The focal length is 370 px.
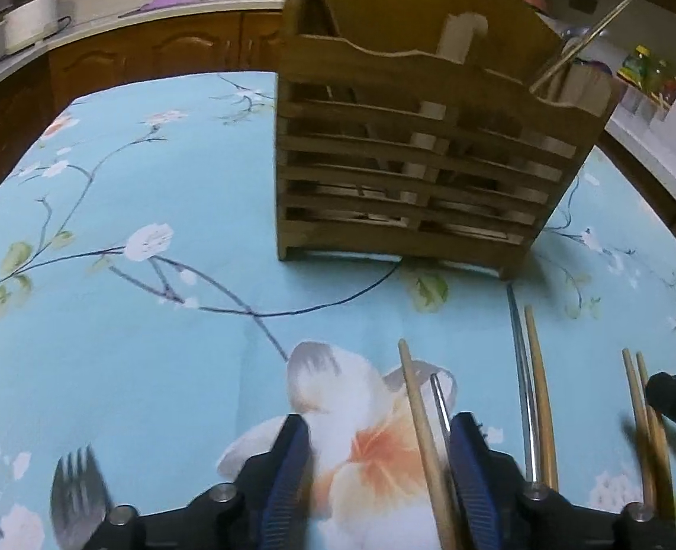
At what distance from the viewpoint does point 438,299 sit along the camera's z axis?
184 mm

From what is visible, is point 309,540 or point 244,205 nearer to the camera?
point 309,540

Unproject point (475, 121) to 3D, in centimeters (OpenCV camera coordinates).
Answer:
(5.3, -6.4, 13.1)

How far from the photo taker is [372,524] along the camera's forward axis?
0.11 metres

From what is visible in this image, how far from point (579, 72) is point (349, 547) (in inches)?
9.06

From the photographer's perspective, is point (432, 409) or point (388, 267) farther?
point (388, 267)

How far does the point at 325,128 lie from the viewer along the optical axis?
0.14 m

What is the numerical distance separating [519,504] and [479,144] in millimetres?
133

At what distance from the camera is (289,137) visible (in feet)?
0.45

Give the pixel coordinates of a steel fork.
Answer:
(78, 498)

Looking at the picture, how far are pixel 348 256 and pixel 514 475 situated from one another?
14.1 centimetres

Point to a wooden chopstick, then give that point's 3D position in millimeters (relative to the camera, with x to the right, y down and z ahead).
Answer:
(424, 445), at (34, 68, 131)

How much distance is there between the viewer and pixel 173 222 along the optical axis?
7.98 inches

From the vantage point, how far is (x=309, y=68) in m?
0.12

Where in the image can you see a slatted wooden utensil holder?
(421, 159)

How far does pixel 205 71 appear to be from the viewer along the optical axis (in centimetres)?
98.1

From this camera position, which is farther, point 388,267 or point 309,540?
point 388,267

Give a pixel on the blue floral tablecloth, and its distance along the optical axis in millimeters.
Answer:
(148, 328), 154 millimeters

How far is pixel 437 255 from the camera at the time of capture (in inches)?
7.46

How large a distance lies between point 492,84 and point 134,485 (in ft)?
0.67

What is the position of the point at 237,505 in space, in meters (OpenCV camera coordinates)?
(-0.025, 0.052, 0.070)
